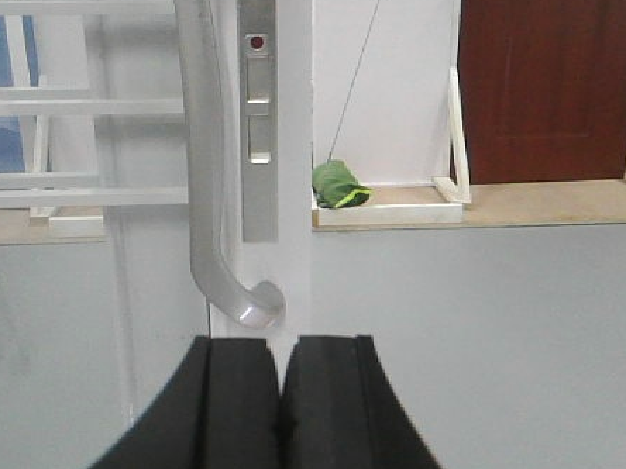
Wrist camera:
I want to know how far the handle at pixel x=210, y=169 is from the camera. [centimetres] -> 43.3
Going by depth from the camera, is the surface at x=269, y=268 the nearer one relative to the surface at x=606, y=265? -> yes
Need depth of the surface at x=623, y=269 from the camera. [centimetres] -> 251.8
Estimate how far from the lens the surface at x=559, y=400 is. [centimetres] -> 177.1
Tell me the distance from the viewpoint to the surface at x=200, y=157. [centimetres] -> 43.3
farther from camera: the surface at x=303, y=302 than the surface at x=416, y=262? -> no
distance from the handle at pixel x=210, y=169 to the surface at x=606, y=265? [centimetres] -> 240.8
